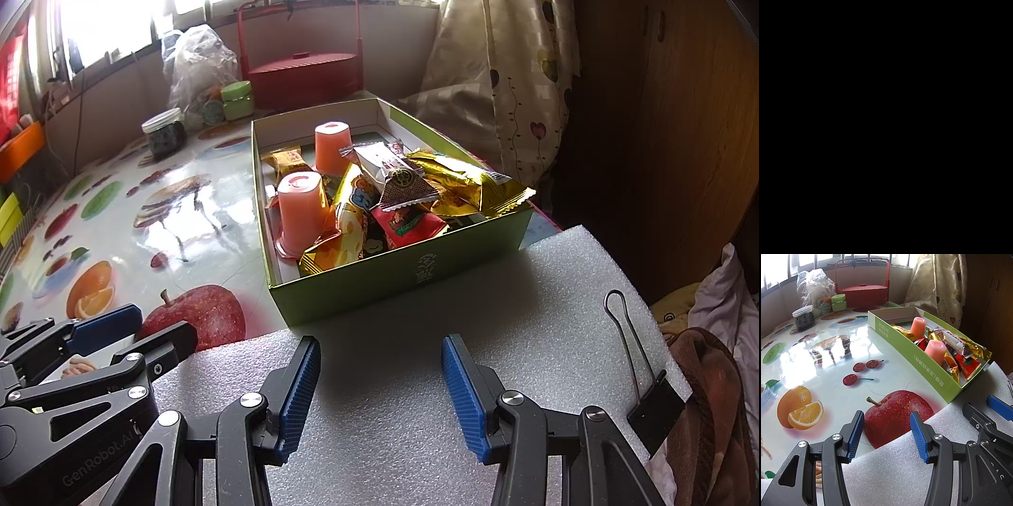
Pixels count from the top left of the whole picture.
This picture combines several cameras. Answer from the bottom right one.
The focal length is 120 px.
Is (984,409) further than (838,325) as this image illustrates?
No

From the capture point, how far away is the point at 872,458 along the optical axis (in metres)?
0.093

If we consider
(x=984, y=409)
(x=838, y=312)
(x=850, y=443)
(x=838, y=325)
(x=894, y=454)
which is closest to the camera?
(x=850, y=443)

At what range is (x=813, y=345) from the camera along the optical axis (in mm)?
209

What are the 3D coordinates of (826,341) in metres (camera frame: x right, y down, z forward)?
(-0.128, -0.083, 0.219)

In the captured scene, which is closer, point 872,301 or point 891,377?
point 891,377

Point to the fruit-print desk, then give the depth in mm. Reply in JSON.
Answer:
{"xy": [825, 362], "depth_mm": 176}

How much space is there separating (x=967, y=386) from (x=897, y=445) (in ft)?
0.417

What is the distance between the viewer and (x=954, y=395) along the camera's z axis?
4.97 inches

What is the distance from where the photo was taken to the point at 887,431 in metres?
0.116

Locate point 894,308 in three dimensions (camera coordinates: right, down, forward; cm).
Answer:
(2.1, -18.4, 26.4)

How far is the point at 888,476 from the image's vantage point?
8.1 cm

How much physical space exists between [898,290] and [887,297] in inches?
10.26

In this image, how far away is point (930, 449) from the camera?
0.206 ft

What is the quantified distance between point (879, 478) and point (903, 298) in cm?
85.4

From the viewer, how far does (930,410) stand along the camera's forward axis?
0.441ft

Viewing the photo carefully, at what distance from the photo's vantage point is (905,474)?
0.083 meters

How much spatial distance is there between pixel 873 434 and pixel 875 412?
2.6cm
